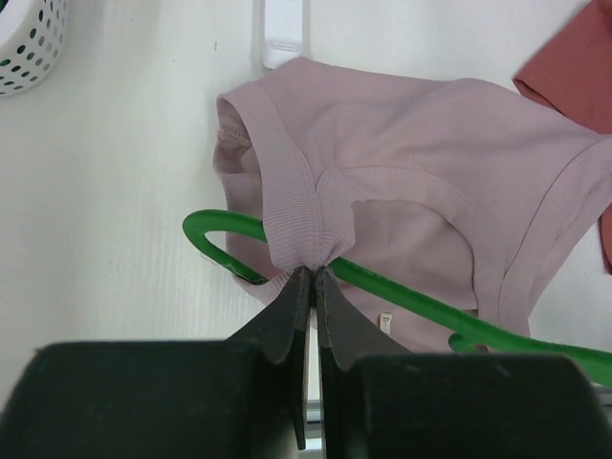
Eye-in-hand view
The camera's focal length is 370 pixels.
Operator: Taking depth into account, what's the distance between the surface at (235, 242) and the surface at (420, 96), in centimeters? Just the number.
Robot: 18.3
Operator: please estimate depth for the surface at (471, 317)
[centimeters] Just the number.
Robot: 15.8
Operator: Is it the surface at (94, 29) or the surface at (335, 259) that's closer to the camera?
Robot: surface at (335, 259)
Operator: From where this photo was taken, how far away is the surface at (235, 242), in centimeters? Just the number.
Robot: 23.6
Operator: distance from the surface at (471, 317) to the surface at (335, 259), in centimeters? Just the number.
Robot: 6.3
Operator: Estimate how far from the lens the surface at (67, 143) is. [centimeters] Just the number.
Robot: 26.7
